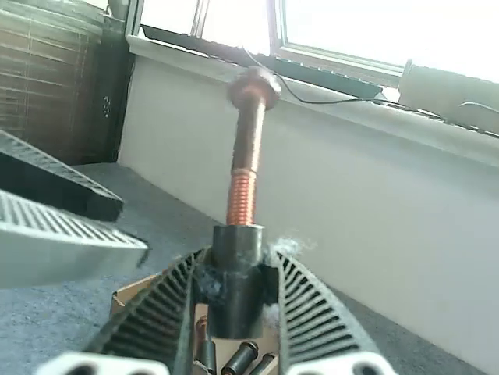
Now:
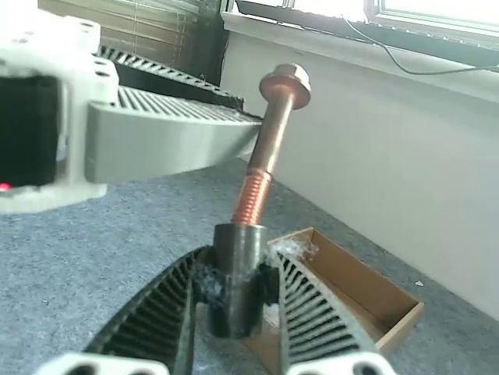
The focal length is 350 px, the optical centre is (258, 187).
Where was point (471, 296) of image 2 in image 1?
[368, 303]
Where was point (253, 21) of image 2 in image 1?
[160, 46]
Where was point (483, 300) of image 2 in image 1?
[378, 306]
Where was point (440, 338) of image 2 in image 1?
hidden
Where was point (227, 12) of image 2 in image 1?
[133, 35]
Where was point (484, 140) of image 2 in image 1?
[369, 161]
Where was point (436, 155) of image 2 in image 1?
[331, 176]
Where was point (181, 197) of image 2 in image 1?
hidden
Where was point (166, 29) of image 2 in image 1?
[66, 49]
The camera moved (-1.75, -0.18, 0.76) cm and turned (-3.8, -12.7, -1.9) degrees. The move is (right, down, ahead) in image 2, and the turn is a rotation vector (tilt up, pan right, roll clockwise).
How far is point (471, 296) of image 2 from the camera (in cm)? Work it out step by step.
Same point in image 1: (368, 303)
Lens distortion: small
Corrected for the turn = (368, 303) rotated by (3.8, 12.7, 1.9) degrees = (454, 293)
Parallax in x = 454 - 471 = -17 px
Pixels from centre = 454 - 258 = 196 px
Depth = (focal length * move right - pixels from centre * move ahead) / parallax = (350 * (-1.75) - 196 * 0.76) / (-17) = (-612.5 - 148.96) / (-17) = -761.46 / (-17) = 44.8 cm
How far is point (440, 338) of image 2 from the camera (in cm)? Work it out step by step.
Same point in image 1: hidden, so can't triangulate
Depth: about 38.3 cm
